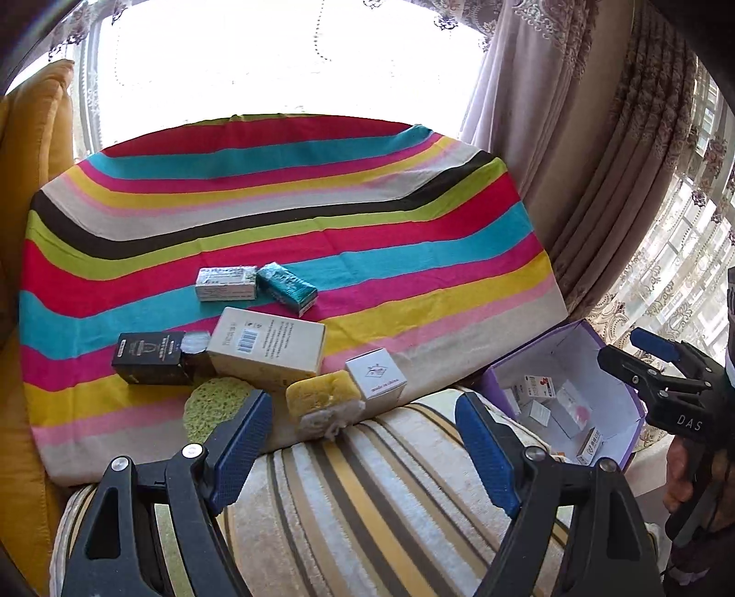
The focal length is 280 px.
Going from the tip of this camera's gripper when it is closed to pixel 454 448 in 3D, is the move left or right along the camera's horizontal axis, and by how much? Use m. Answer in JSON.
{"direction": "right", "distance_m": 0.063}

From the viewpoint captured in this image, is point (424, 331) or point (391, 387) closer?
point (391, 387)

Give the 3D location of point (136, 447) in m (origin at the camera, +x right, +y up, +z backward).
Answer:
(-0.206, -0.119, -0.177)

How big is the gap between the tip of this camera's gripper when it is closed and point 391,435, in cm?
8.7

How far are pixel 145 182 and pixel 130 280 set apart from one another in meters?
0.264

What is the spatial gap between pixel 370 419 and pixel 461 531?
138 mm

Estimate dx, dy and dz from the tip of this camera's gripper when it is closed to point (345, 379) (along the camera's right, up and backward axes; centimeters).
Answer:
(-1.2, -0.9, -6.8)

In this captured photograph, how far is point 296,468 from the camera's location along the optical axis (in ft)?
0.567

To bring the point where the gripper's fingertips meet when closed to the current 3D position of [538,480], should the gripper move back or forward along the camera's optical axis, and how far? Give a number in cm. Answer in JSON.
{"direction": "back", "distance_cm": 7.3}

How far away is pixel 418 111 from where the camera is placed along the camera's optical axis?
627 mm

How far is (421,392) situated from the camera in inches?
10.84

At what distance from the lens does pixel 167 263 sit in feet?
1.082

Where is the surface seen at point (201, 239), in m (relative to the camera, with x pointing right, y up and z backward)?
(-0.247, 0.120, -0.374)

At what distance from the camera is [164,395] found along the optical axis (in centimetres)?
21.8

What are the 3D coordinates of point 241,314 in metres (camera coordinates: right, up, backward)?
(-0.107, 0.003, -0.236)

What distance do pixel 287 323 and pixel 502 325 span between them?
0.946 ft

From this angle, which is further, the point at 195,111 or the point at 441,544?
the point at 195,111

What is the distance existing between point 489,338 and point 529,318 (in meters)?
0.107

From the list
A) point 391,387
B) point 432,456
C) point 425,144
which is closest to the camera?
point 432,456

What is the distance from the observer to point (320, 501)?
140mm

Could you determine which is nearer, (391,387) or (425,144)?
(391,387)

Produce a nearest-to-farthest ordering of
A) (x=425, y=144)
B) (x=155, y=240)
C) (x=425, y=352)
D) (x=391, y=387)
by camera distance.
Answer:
1. (x=391, y=387)
2. (x=425, y=352)
3. (x=155, y=240)
4. (x=425, y=144)

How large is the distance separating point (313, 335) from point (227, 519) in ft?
0.525

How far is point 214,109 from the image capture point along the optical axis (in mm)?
440

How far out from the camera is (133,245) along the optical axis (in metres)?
0.335

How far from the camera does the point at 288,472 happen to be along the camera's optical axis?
0.169 metres

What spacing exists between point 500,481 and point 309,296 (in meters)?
0.265
